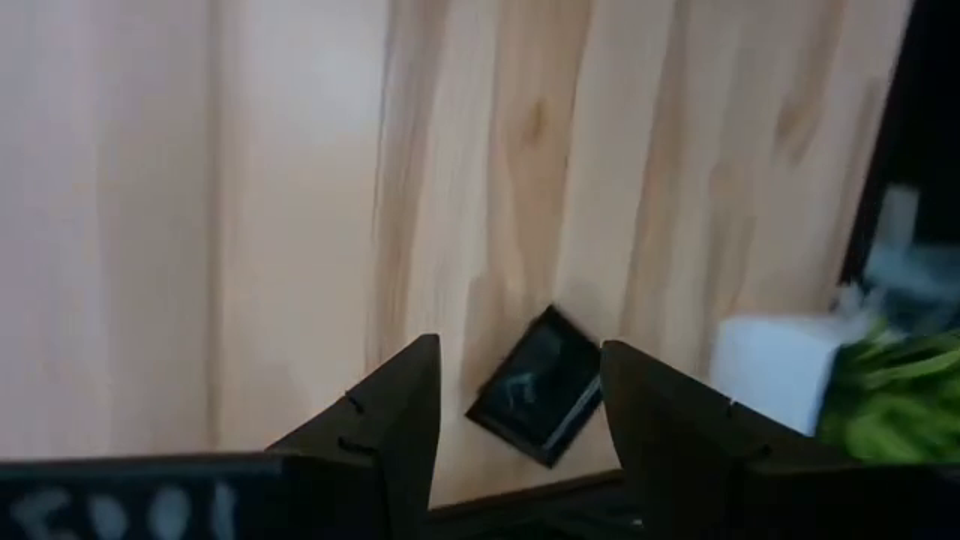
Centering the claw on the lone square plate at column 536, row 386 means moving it one centimetre right and seven centimetres down.
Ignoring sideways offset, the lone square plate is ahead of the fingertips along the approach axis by ten centimetres.
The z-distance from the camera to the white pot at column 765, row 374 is twenty-five centimetres.
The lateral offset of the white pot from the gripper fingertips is thirteen centimetres right.
